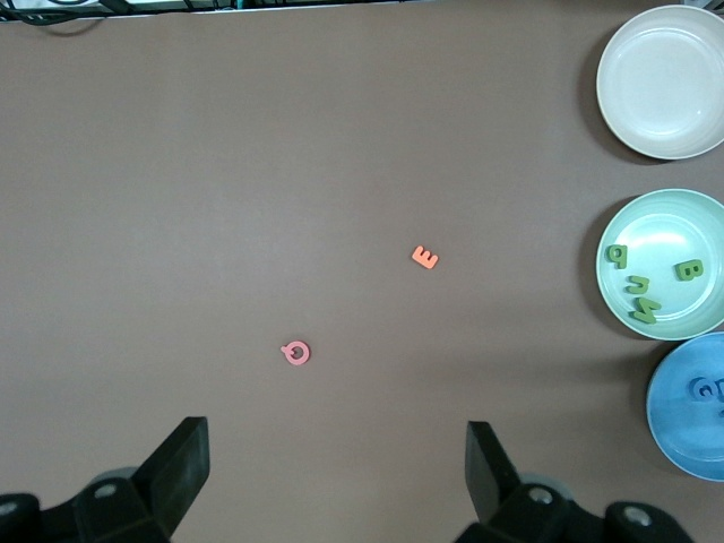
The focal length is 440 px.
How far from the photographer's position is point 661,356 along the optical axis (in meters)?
0.592

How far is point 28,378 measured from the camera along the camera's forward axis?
0.614 meters

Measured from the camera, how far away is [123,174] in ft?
1.985

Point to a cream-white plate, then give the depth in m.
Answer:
[662, 79], 0.582 m

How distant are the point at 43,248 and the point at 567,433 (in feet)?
2.534

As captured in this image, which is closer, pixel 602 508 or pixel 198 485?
pixel 198 485

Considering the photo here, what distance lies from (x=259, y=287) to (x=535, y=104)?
451 mm

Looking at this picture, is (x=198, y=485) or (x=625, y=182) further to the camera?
(x=625, y=182)

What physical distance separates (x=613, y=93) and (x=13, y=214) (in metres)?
0.842

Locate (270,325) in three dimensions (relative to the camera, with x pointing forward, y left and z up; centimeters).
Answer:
(60.4, 13.0, -6.7)

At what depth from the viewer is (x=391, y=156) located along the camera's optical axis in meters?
0.596

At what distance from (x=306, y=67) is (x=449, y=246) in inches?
12.33

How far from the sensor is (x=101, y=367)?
611mm

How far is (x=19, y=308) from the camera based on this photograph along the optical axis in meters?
0.612

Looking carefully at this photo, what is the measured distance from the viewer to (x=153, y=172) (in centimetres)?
60.4

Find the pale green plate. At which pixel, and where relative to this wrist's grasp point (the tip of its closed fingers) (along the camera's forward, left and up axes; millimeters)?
(668, 231), offset (421, -418, 123)

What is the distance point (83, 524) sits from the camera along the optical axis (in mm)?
93

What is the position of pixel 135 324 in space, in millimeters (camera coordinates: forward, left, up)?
(609, 322, -67)
